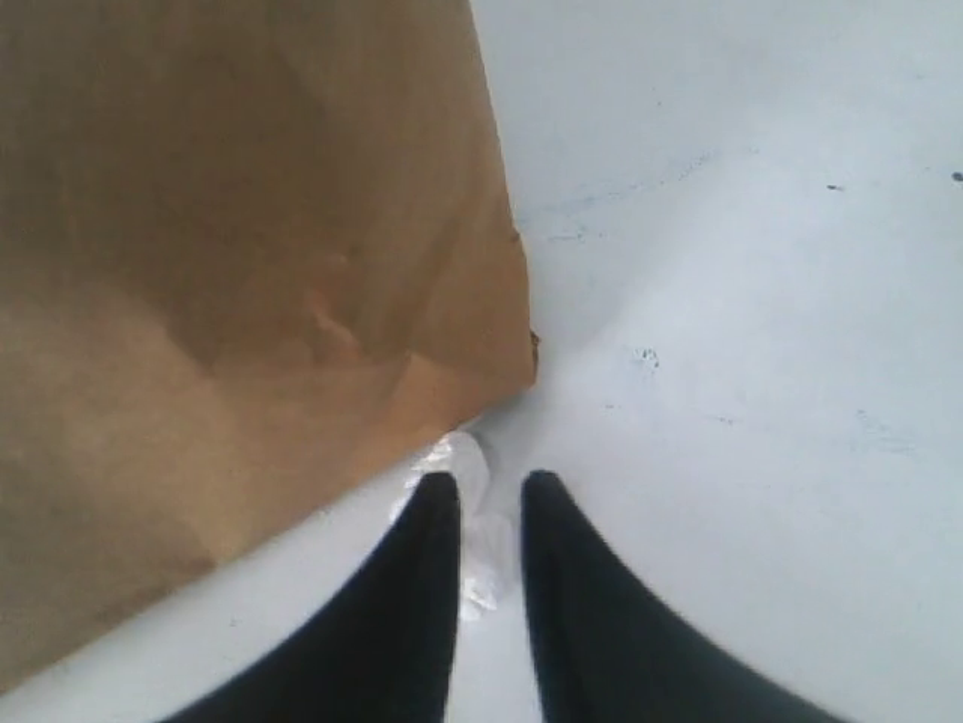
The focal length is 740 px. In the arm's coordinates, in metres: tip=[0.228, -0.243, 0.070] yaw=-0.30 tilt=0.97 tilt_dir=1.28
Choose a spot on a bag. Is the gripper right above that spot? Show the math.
Bag: at (265, 286)
Where the gripper would land: (487, 621)
Error right in the image: about -0.035 m
Error up in the image: about 0.028 m
Image right, in the arm's axes = (cos(yaw), sin(yaw)) = (cos(-0.30), sin(-0.30)) = (0.955, -0.296)
Image up, in the arm's axes = (-sin(yaw), cos(yaw)) = (0.296, 0.955)
Move = error right * image right + error up * image up = -0.035 * (0.955, -0.296) + 0.028 * (0.296, 0.955) = (-0.025, 0.037) m
New position = tip + move = (0.228, -0.243) + (-0.025, 0.037) = (0.203, -0.206) m
Distance to move = sqrt((-0.025)^2 + 0.037^2) = 0.045 m
Lined up (within 0.02 m)? 0.045 >= 0.02, so no
